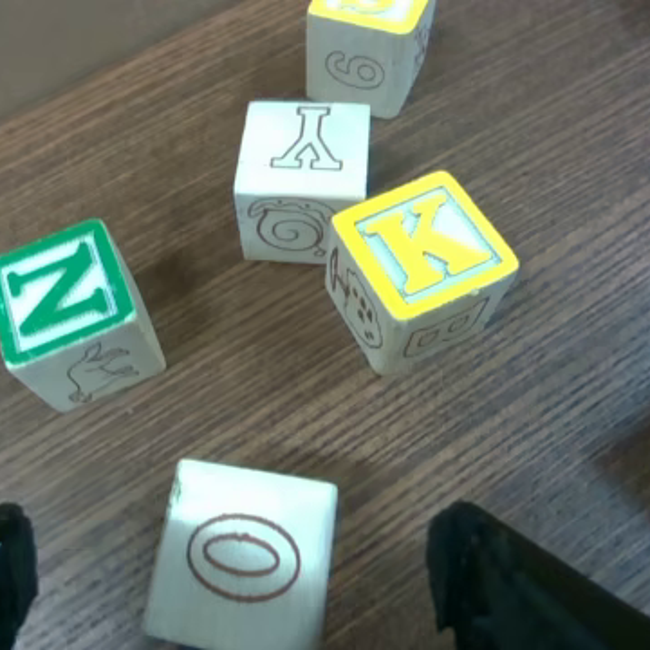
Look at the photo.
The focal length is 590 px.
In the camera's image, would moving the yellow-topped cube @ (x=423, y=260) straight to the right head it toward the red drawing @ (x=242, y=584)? no
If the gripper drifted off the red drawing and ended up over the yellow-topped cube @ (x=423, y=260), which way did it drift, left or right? right
